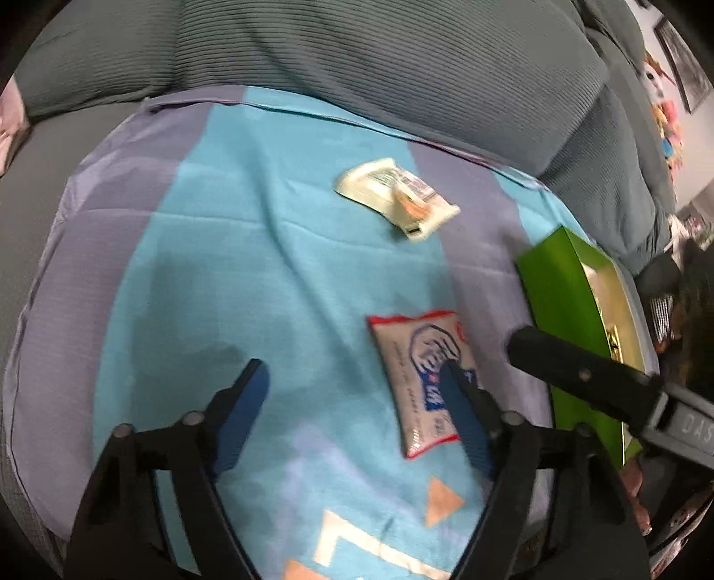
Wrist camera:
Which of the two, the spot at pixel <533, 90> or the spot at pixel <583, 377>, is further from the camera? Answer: The spot at pixel <533, 90>
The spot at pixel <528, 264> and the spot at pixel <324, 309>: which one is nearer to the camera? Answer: The spot at pixel <324, 309>
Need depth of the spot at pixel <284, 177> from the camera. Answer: Approx. 20.5 centimeters
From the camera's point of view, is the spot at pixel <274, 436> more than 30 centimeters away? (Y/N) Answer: N
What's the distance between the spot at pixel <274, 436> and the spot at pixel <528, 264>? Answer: Approx. 27.0 centimeters
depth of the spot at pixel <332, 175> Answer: Approx. 22.9 centimeters
